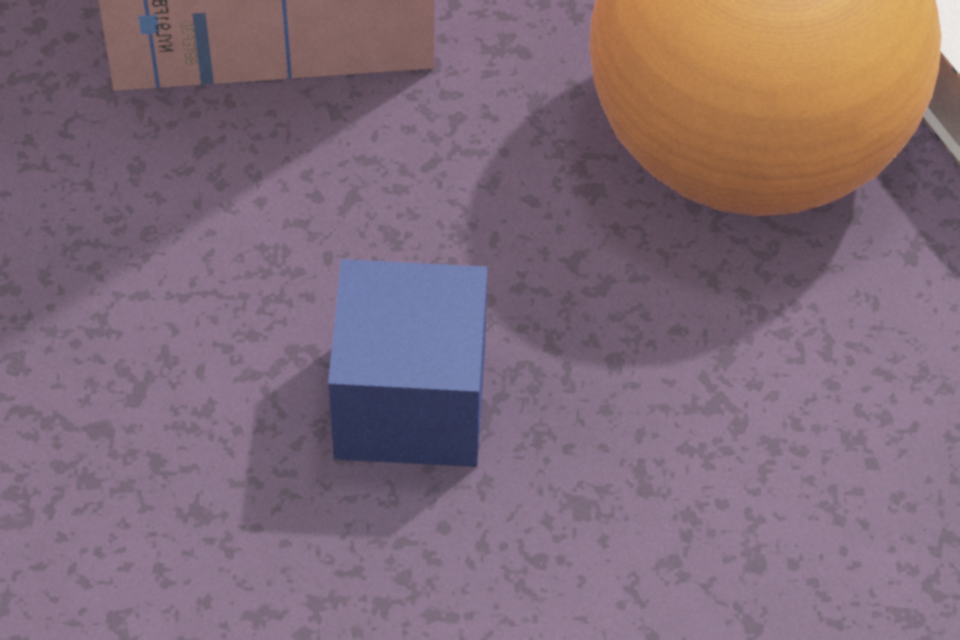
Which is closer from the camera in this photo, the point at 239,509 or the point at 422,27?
the point at 239,509

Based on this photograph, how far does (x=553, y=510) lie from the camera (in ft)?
1.518

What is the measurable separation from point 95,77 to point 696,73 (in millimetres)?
127

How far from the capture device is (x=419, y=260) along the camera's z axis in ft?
1.613

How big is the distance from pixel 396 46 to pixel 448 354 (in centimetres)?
8.4

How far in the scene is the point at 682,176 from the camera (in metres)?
0.472

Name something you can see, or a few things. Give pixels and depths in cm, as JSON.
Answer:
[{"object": "block", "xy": [408, 363], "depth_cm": 44.9}]

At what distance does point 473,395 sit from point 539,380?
33 millimetres

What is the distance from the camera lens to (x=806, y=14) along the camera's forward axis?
45.3 centimetres

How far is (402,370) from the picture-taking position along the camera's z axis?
448 millimetres

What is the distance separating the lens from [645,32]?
0.461 m

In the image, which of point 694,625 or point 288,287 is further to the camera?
point 288,287

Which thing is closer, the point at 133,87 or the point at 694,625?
the point at 694,625

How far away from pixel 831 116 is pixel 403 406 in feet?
0.295

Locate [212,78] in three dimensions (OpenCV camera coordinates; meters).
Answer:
(-0.052, -0.047, 0.512)

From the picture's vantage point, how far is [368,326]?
45.3 centimetres

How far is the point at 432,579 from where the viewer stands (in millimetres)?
455

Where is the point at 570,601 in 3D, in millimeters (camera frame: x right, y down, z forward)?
(16, 49, 453)
